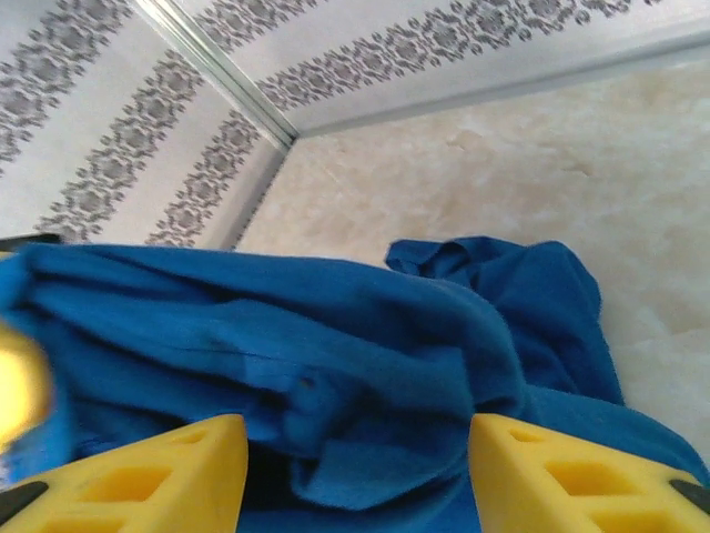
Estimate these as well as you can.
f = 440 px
### If I drew a straight line from pixel (37, 392) to pixel (416, 330), how long would it be in mm? Answer in JSON.
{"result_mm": 81}

### Let me know the depth of pixel (416, 330). Answer in mm. Answer in JSON.
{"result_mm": 107}

### What's the distance from my viewpoint to pixel (209, 508) in mm? Answer in JSON.
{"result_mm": 70}

### What's the 3D distance pixel (306, 103) to pixel (602, 58) in mm? Answer in JSON.
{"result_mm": 459}

### Seen from the camera, which is farther off, pixel (306, 103) or pixel (602, 58)? Answer in JSON.
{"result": "pixel (306, 103)"}

### What distance separates pixel (37, 392) from the camera in mm? Answer in JSON.
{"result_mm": 84}

### If you stretched a string from pixel (59, 279) straight to pixel (62, 86), how long would it be in mm? Answer in JSON.
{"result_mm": 657}

### Estimate the distance from the camera to pixel (59, 279). Answer in mm. Answer in JSON.
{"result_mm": 94}

